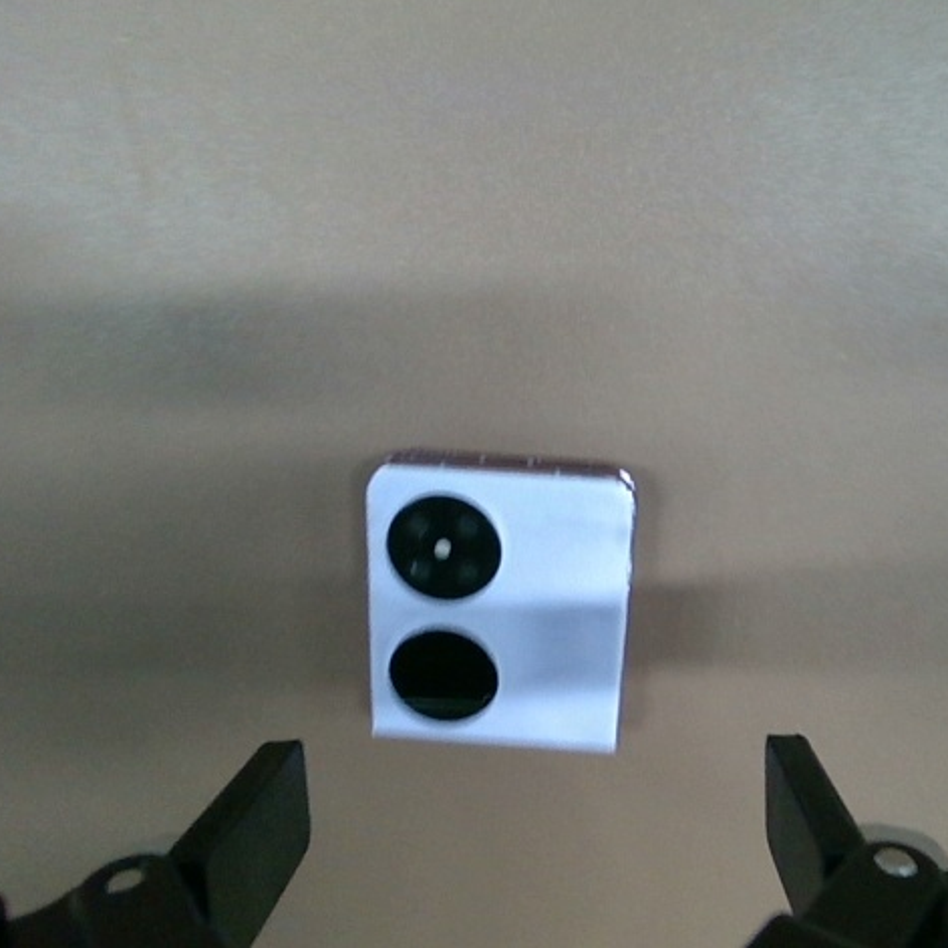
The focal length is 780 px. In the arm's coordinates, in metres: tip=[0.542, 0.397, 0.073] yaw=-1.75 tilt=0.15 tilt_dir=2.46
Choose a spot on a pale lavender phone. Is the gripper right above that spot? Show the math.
Pale lavender phone: at (544, 588)
Going straight down, the gripper lands at: (561, 634)
Gap right in the picture: about -0.004 m
Gap up in the picture: about 0.013 m
Picture right, in the arm's axes = (cos(yaw), sin(yaw)) = (cos(-1.75), sin(-1.75)) = (-0.178, -0.984)
Picture up, in the arm's axes = (-sin(yaw), cos(yaw)) = (0.984, -0.178)
Move = gap right * picture right + gap up * picture up = -0.004 * (-0.178, -0.984) + 0.013 * (0.984, -0.178) = (0.014, 0.002) m
Goal = tip + move = (0.542, 0.397) + (0.014, 0.002) = (0.556, 0.399) m
Distance to move = sqrt(0.014^2 + 0.002^2) = 0.014 m
Lined up (within 0.02 m)? 0.014 < 0.02, so yes
